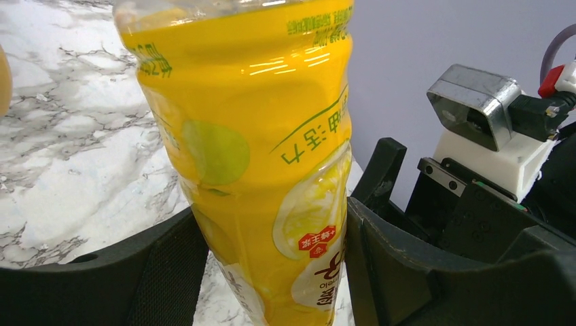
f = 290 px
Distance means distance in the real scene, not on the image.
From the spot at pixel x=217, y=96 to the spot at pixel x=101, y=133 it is 39 centimeters.
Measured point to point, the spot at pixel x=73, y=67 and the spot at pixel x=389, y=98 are 59 centimeters apart.
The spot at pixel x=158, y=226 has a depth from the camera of 10 centimeters.
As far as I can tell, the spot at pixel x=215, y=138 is 8 centimeters from the camera.
